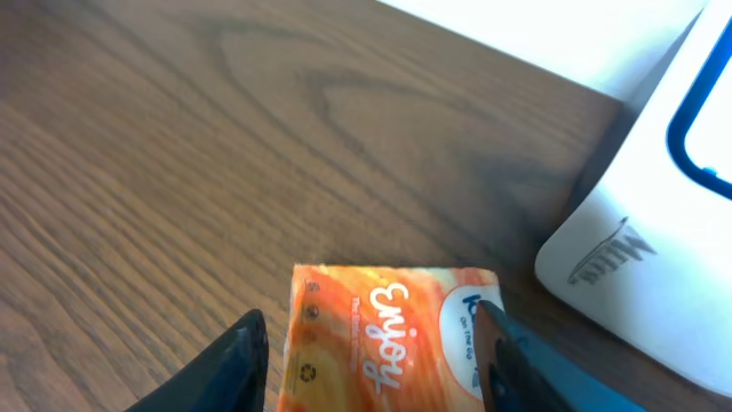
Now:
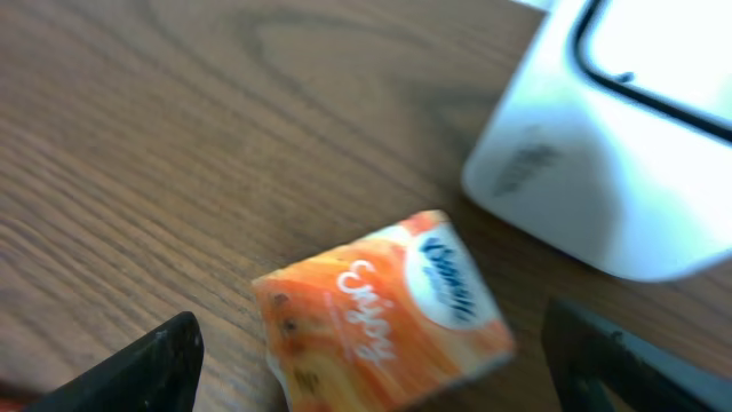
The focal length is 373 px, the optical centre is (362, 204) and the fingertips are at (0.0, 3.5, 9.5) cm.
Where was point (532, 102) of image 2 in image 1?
[622, 193]
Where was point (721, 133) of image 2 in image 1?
out of view
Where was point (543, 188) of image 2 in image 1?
[631, 283]
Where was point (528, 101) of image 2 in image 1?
[618, 191]
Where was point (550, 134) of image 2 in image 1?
[643, 228]
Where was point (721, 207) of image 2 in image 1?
out of view
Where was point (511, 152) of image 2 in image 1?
[597, 241]
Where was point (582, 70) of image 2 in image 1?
[681, 167]
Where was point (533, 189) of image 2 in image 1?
[617, 283]
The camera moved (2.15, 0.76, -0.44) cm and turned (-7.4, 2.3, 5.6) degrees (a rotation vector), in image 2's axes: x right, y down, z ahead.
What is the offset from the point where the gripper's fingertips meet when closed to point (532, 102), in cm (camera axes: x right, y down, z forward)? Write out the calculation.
Same point in image 1: (622, 193)
Lens distortion: small
Corrected for the turn = (622, 193) rotated by (7.4, -2.3, -5.6) degrees = (600, 121)
Shift in x = 600 − 532 = 68 px
Pixels from centre = 600 − 362 = 238 px
Depth = (focal length × move right − pixels from centre × move ahead) ÷ shift = (373 × 2.15 − 238 × (-0.44)) ÷ 68 = (801.95 − (-104.72)) ÷ 68 = 906.67 ÷ 68 = 13.3 cm
Right of the camera = (x − centre x) × depth ÷ focal length = (532 − 362) × 13.3 ÷ 373 = 6.1 cm
Down from the camera = (y − centre y) × depth ÷ focal length = (102 − 204) × 13.3 ÷ 373 = -3.6 cm
Offset = (right, down, depth) − fingertips = (6.1, -3.6, 13.3) − (0.0, 3.5, 9.5) = (6.1, -7.1, 3.8) cm
Between the fingers? no
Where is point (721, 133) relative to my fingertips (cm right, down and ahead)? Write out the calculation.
Same point in image 1: out of view, so can't triangulate
Depth ≈ 10.9 cm
Right of the camera = (x − centre x) × depth ÷ focal length = (721 − 362) × 10.9 ÷ 373 = 10.5 cm
Down from the camera = (y − centre y) × depth ÷ focal length = (133 − 204) × 10.9 ÷ 373 = -2.1 cm
Offset = (right, down, depth) − fingertips = (10.5, -2.1, 10.9) − (0.0, 3.5, 9.5) = (10.5, -5.6, 1.4) cm
Between the fingers? no
